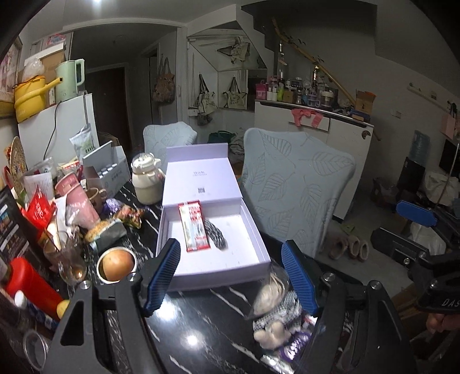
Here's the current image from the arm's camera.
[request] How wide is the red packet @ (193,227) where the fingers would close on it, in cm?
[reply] 5.3 centimetres
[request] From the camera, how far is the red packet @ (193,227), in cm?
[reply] 42.8 centimetres
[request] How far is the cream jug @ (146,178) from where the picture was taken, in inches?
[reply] 19.4 inches
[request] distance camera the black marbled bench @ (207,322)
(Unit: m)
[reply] 0.256 metres
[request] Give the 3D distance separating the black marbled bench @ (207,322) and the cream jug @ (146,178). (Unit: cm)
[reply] 42.1 centimetres
